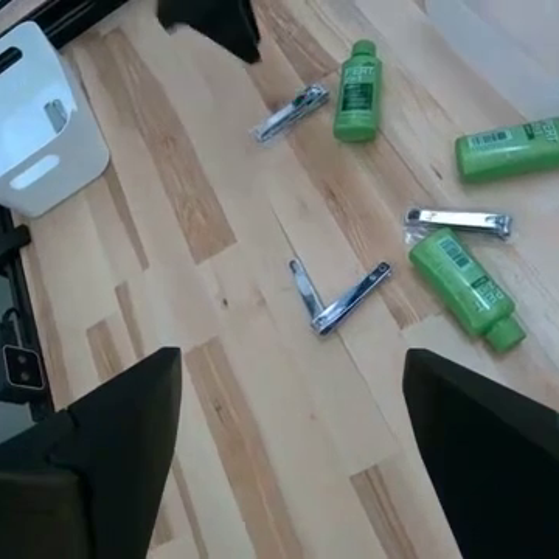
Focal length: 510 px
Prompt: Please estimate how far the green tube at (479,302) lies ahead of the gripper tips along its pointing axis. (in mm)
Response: Approx. 236 mm.

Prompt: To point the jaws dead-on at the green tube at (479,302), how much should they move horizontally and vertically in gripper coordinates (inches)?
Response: Move 6.1 in to the right and 3.3 in down.

